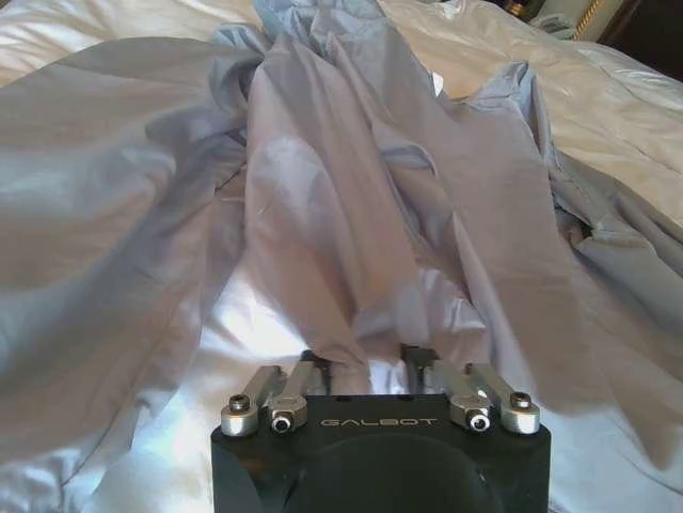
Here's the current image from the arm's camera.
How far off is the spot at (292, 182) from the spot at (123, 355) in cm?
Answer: 12.9 centimeters.
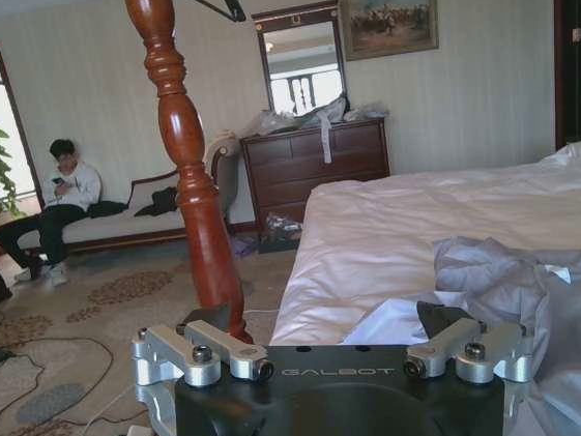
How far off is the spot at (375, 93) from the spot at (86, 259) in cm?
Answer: 309.9 centimeters.
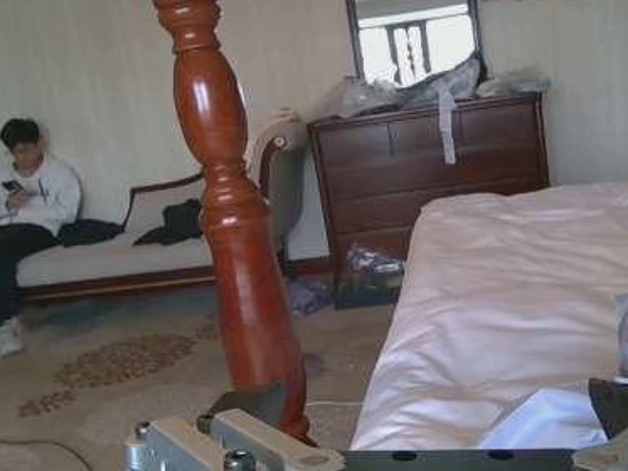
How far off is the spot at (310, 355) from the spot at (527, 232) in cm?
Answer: 146.5 centimeters.
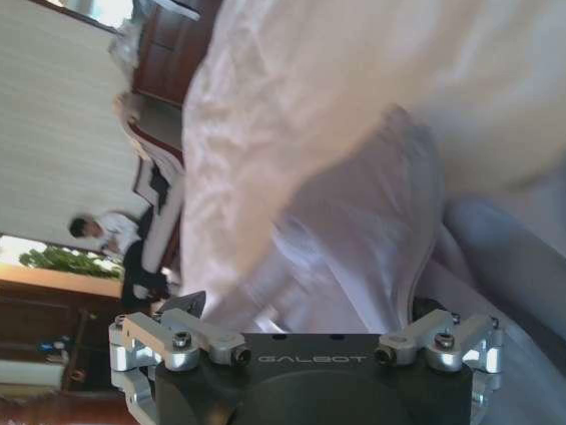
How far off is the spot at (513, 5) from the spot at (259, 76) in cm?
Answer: 52.0 centimeters.
